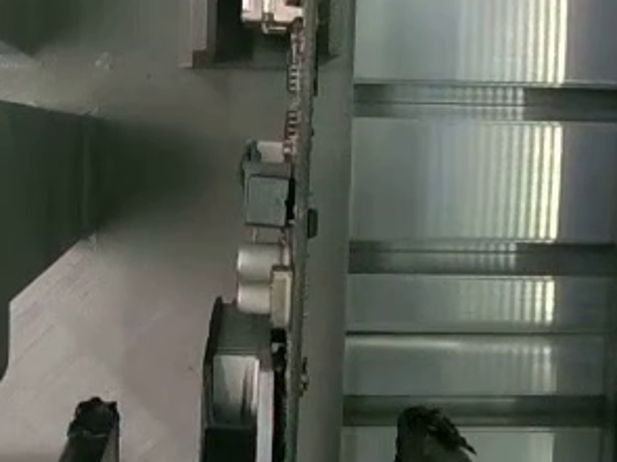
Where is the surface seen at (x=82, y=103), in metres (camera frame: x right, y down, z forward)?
(-0.054, -0.031, 0.192)

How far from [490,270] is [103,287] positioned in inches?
3.86

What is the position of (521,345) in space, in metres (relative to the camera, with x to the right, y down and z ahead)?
(0.054, 0.029, 0.220)

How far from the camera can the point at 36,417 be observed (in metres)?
0.20

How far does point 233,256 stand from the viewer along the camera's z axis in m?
0.20

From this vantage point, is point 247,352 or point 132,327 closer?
point 247,352

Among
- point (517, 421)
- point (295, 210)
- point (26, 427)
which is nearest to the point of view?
point (295, 210)

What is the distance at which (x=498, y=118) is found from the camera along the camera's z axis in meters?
0.21

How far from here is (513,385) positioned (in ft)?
0.73

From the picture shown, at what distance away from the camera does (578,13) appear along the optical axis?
0.693ft

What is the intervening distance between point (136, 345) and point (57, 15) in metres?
0.08

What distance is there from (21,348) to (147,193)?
49 mm

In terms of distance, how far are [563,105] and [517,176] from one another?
0.070 feet

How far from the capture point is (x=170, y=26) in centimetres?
19.3

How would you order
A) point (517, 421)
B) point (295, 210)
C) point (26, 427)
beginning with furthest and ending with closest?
1. point (517, 421)
2. point (26, 427)
3. point (295, 210)

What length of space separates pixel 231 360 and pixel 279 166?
3.2 cm

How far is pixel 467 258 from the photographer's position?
0.22 m

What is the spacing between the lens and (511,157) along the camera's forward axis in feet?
0.70

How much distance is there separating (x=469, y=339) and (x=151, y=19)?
0.11 m

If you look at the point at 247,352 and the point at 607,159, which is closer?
the point at 247,352

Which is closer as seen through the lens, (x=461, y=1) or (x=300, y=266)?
(x=300, y=266)

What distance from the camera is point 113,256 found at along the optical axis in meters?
0.20

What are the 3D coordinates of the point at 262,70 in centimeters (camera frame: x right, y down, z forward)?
(-1.1, -3.9, 19.7)
